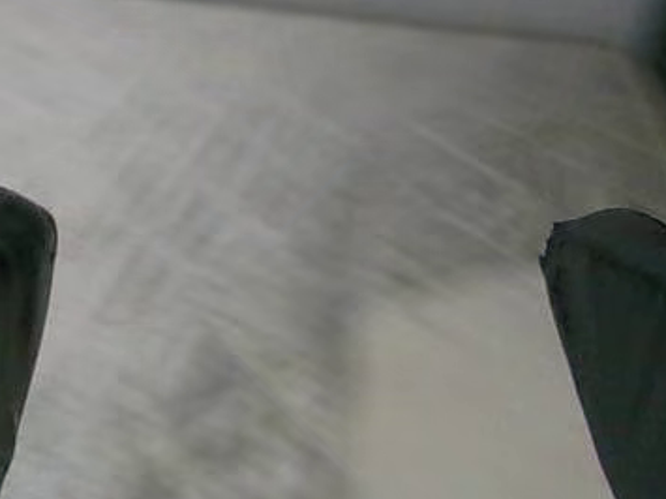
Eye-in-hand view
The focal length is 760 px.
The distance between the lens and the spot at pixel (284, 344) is 24.2 in.
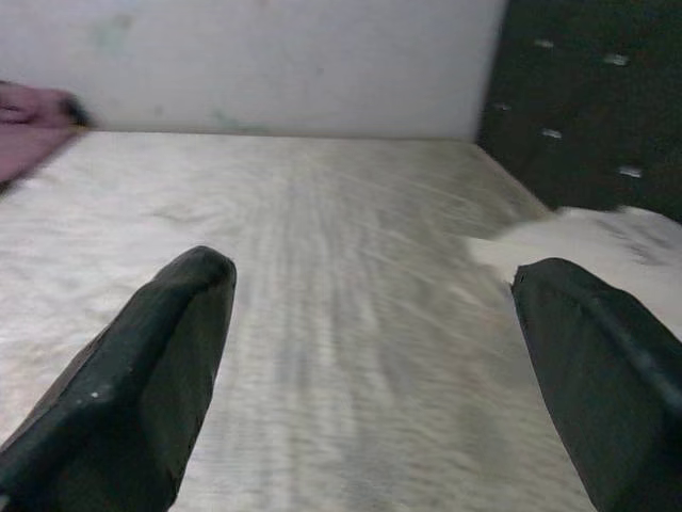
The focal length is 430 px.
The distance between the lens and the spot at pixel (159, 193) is 40.3 in.
